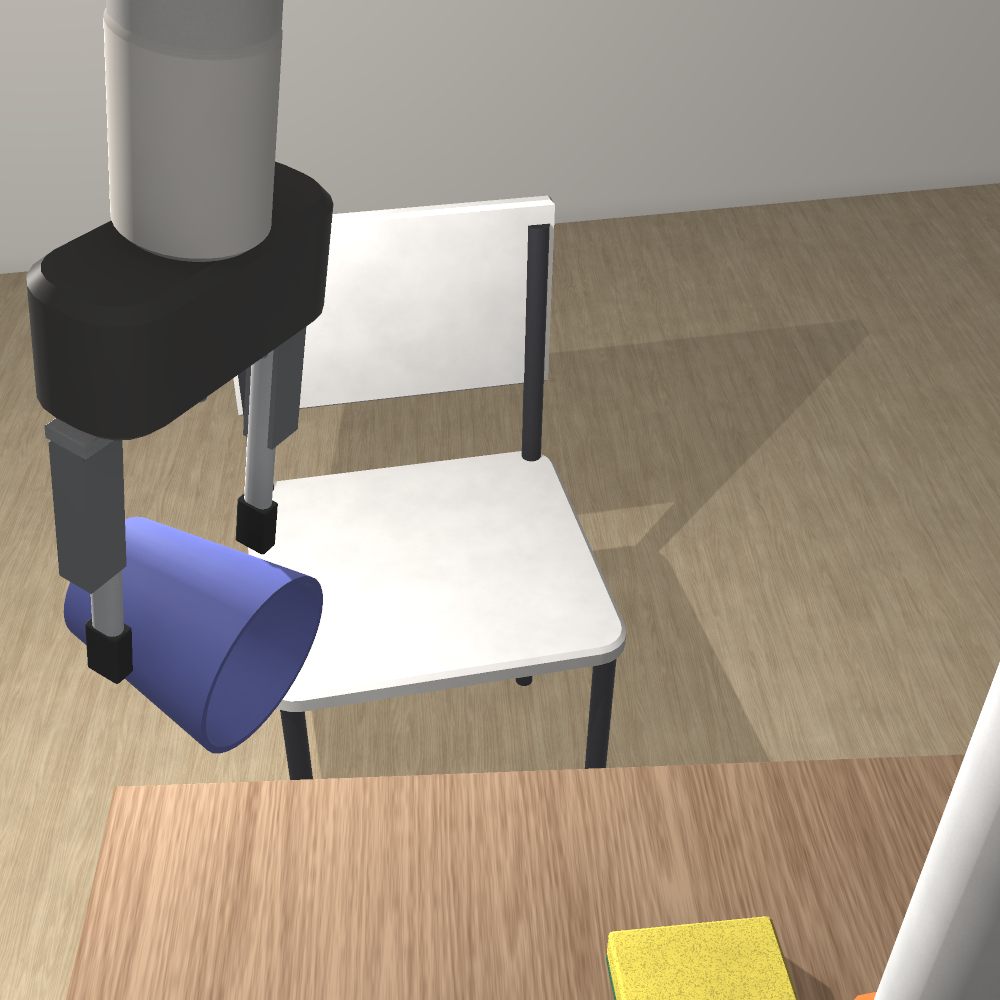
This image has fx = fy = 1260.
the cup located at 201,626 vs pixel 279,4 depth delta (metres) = 0.13
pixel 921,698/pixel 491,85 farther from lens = pixel 491,85
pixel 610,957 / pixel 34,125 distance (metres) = 2.79
